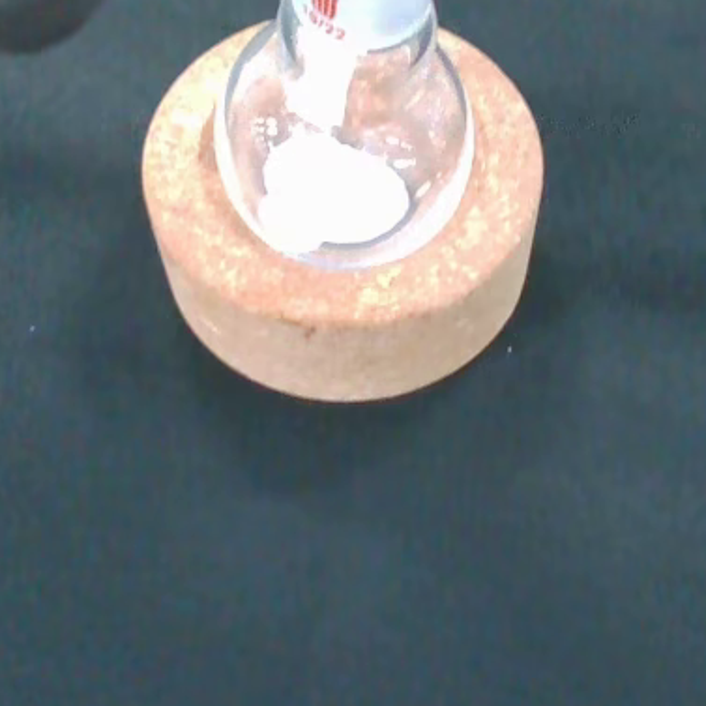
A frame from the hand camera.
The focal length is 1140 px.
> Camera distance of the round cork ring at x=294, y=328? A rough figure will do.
Approximately 21 cm.
